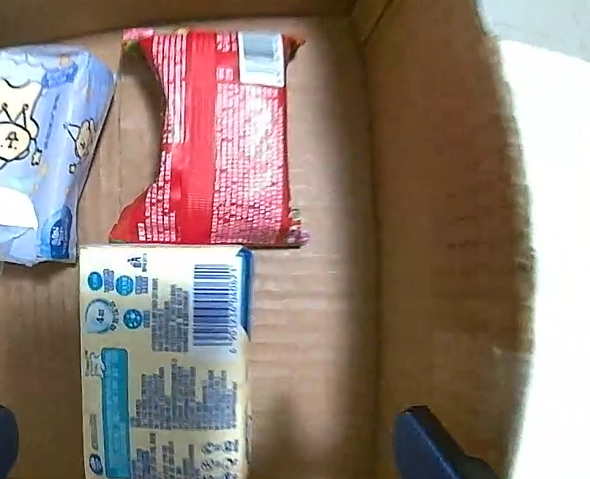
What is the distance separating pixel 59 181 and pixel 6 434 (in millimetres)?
120

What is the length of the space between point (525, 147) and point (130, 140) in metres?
0.172

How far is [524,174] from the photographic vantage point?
4.23 inches

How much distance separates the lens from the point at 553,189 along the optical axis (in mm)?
193

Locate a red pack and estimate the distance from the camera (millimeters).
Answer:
[221, 142], 179 millimeters

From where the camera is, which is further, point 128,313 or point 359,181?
point 359,181

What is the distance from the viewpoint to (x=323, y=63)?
0.699 feet

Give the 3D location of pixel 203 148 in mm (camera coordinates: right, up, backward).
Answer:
(-36, 37, -178)

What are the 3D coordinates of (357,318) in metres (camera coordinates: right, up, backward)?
(0.030, -0.037, -0.212)

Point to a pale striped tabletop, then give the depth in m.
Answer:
[580, 221], 0.194 m

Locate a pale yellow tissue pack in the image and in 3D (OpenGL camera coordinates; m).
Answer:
(166, 367), at (-0.048, -0.048, -0.162)

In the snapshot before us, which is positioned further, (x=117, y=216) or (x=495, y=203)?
(x=117, y=216)

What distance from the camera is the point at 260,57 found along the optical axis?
18.4 centimetres

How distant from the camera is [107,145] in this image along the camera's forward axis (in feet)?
0.665

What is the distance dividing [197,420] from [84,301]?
0.064m

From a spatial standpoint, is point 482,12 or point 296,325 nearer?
point 482,12

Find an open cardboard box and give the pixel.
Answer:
(441, 221)

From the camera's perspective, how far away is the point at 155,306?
16.3 cm

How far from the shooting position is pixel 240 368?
0.166 m

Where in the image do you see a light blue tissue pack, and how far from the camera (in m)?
(20, 148), 0.171 m

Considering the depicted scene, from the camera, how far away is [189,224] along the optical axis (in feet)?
0.587

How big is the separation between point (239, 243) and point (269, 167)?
3.3 cm
